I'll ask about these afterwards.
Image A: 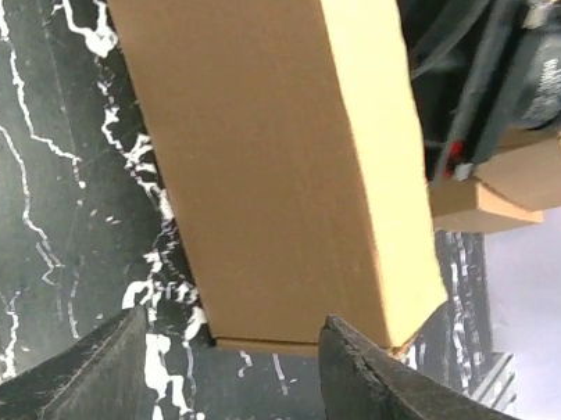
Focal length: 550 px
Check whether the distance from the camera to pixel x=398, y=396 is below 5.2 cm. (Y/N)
N.
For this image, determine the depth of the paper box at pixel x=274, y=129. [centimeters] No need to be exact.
Around 20 cm.
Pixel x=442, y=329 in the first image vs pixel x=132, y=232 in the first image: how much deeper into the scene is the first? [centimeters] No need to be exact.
Around 31 cm.
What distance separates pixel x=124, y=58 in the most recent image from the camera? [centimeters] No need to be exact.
Around 23 cm.
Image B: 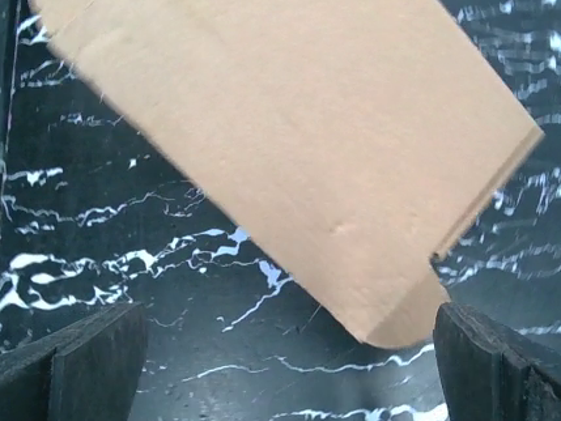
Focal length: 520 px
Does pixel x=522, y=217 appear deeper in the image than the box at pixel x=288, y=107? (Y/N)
Y.
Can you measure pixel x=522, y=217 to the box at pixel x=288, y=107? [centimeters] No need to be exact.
Around 19 cm.
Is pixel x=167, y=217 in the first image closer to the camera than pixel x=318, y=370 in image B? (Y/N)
Y.
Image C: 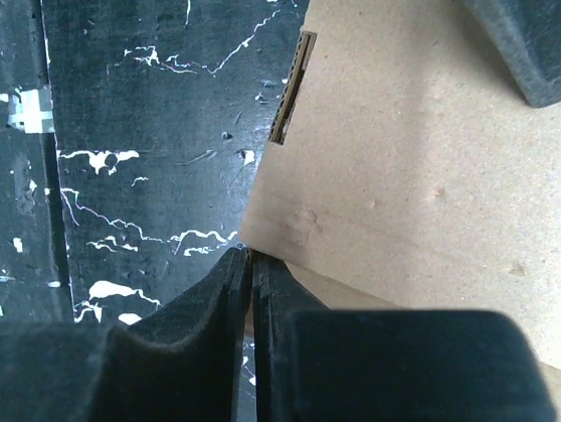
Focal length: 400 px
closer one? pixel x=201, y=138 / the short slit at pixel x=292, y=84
The short slit at pixel x=292, y=84.
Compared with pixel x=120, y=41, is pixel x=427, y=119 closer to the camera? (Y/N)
Y.
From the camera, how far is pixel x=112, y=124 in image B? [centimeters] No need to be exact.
Around 39 cm.
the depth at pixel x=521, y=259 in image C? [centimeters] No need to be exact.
Around 10 cm.
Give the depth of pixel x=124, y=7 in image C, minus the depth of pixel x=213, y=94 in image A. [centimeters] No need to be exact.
-5 cm.
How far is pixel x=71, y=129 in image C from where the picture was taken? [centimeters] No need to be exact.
Around 18 cm.
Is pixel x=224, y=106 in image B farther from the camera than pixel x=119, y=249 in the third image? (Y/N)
Y.
